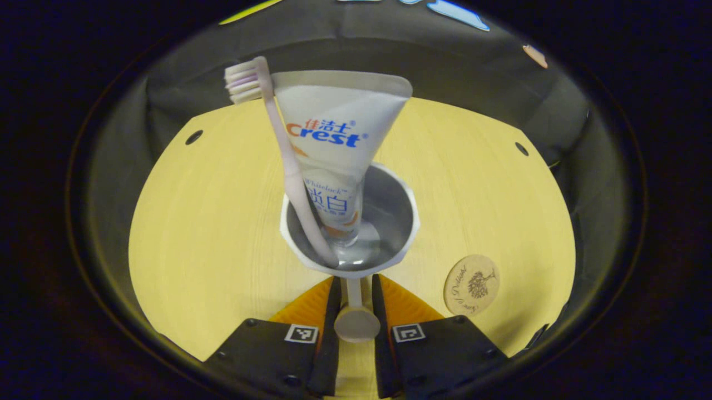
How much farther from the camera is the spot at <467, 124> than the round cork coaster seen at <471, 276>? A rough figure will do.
16 centimetres farther.

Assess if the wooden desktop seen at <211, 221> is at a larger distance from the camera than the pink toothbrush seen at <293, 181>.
Yes

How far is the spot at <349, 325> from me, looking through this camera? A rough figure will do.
It's 7 centimetres away.

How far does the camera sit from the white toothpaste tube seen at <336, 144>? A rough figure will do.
6 centimetres from the camera.

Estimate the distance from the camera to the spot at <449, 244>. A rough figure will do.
It's about 20 centimetres away.

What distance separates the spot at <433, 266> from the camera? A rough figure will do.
Roughly 19 centimetres.

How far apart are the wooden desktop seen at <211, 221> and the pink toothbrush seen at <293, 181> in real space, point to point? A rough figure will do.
They're about 21 centimetres apart.

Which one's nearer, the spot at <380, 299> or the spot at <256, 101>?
The closer one is the spot at <380, 299>.

